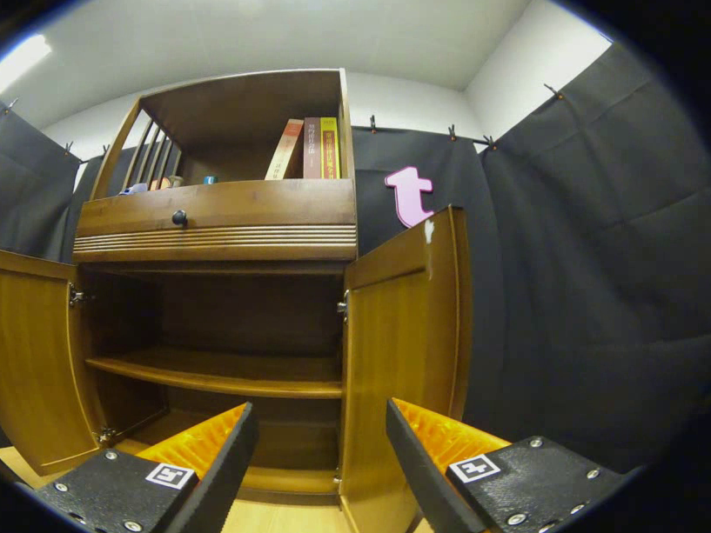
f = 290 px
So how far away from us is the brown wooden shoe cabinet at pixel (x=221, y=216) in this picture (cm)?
approximately 40 centimeters

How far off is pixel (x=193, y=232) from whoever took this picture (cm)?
approximately 38 centimeters

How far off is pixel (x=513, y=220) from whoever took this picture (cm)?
approximately 97 centimeters

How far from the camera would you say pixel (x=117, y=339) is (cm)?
approximately 47 centimeters

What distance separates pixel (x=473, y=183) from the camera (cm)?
approximately 106 centimeters

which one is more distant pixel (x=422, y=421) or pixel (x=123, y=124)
pixel (x=123, y=124)

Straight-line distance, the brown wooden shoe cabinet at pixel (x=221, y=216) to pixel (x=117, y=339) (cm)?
approximately 47 centimeters

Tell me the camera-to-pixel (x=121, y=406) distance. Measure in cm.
approximately 42 centimeters

